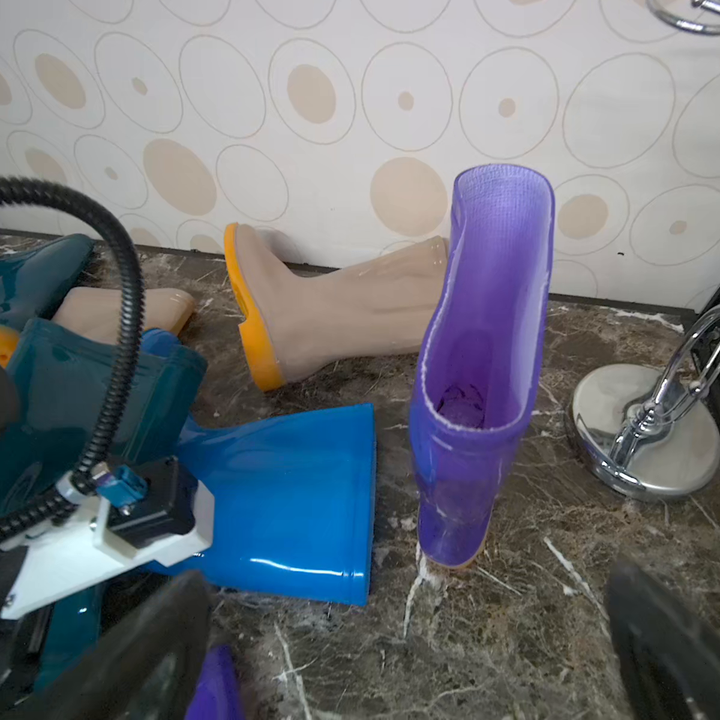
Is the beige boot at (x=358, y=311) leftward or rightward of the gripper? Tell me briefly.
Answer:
Pretty sure it's left.
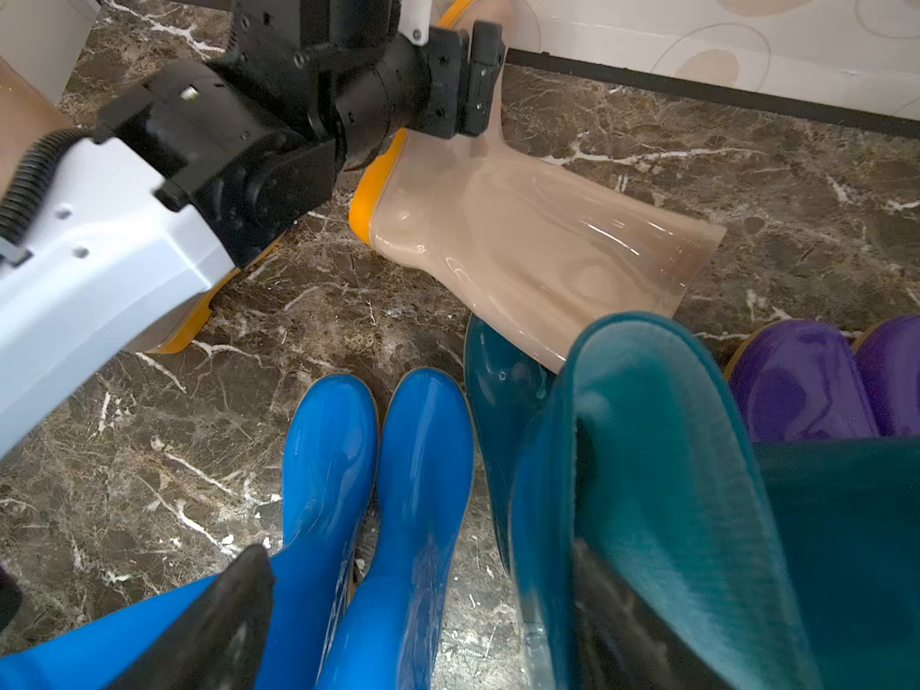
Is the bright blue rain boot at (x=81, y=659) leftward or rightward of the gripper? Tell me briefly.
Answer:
Pretty sure it's left.
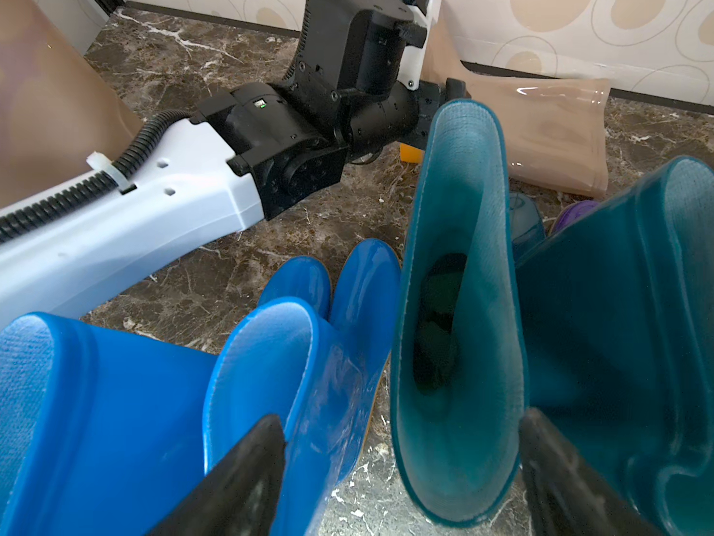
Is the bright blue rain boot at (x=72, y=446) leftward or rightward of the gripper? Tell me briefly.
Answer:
Pretty sure it's left.
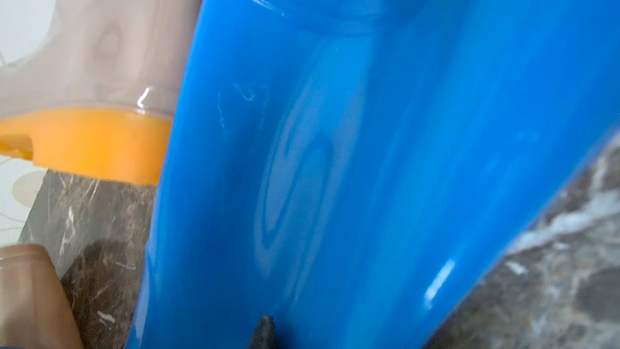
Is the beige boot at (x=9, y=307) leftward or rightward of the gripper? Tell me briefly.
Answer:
Pretty sure it's left.
